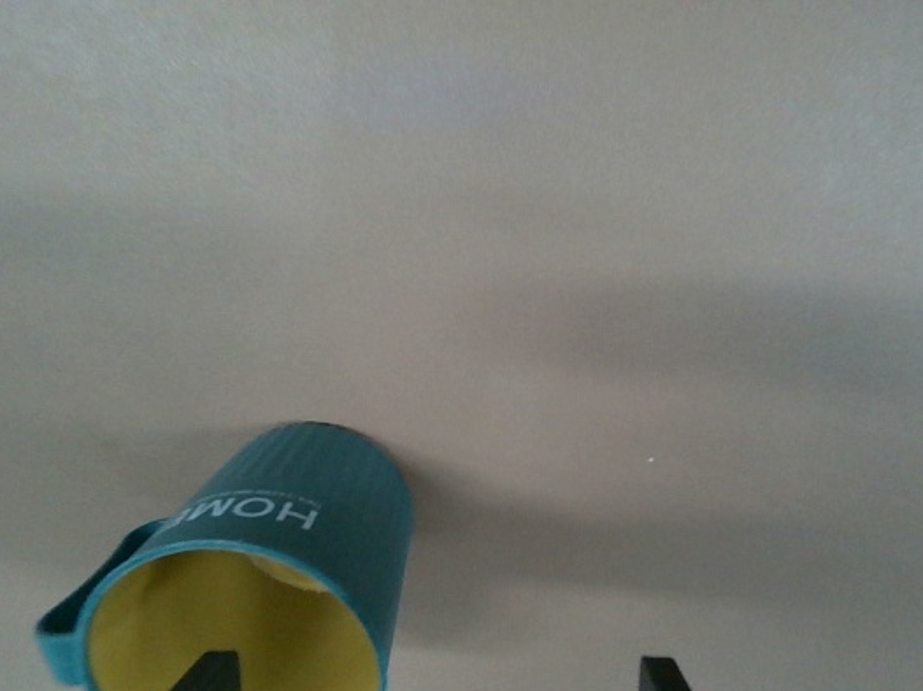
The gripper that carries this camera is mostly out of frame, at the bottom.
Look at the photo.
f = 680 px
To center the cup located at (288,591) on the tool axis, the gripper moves 2.8 inches left and 0.9 inches down.
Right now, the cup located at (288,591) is 5.3 inches from the gripper tips.
